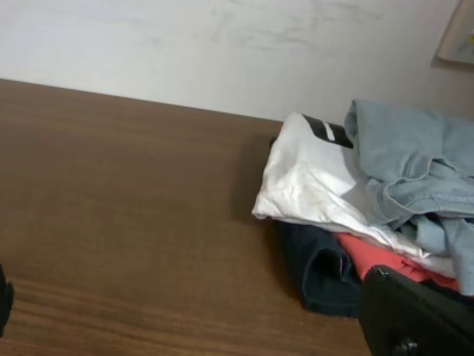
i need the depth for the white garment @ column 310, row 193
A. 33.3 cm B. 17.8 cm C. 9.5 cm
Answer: A
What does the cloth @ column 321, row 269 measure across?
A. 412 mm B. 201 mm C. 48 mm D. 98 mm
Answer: C
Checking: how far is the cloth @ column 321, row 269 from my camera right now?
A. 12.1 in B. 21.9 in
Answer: A
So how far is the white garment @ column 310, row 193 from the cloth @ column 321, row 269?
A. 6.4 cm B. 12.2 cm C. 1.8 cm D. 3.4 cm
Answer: A
